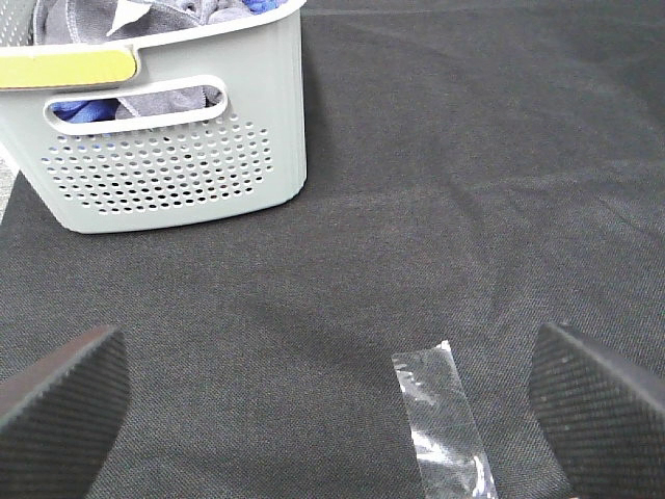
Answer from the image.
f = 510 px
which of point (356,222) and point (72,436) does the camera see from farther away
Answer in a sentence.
From the camera's viewpoint, the farther of point (356,222) and point (72,436) is point (356,222).
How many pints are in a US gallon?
Eight pints
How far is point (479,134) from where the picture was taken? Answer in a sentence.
In camera coordinates, point (479,134) has a depth of 20.9 inches.
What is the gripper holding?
Nothing
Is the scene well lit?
Yes, the scene is lit well enough to see everything clearly.
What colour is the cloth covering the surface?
The cloth is dark grey, almost black.
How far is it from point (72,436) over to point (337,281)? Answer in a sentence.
Point (337,281) lies at a distance from point (72,436) of about 13.0 inches.
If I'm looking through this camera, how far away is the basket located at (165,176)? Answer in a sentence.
As far as I can tell, the basket located at (165,176) is 16.1 inches from the camera.
